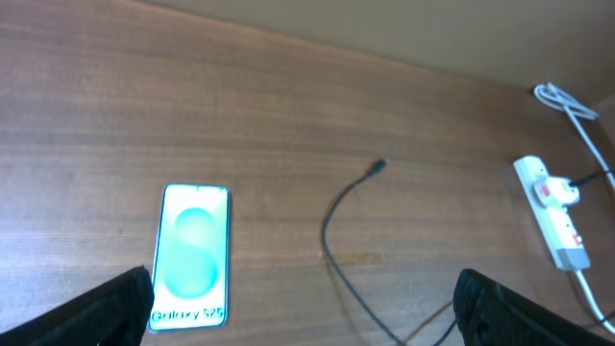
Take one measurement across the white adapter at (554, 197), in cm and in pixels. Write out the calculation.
Physical size ~ 20.3 cm
Opposite edges: (537, 156), (584, 269)
Size in the image = sqrt((584 - 537)**2 + (269 - 156)**2) = 122 px
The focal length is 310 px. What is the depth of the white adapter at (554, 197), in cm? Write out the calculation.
Distance = focal length * physical size / size in the image = 310 * 20.3 / 122 = 51.6 cm
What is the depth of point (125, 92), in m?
0.38
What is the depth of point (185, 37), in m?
0.45
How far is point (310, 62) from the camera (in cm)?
51.7
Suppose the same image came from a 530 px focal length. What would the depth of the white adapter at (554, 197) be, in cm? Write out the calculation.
Distance = focal length * physical size / size in the image = 530 * 20.3 / 122 = 88.2 cm
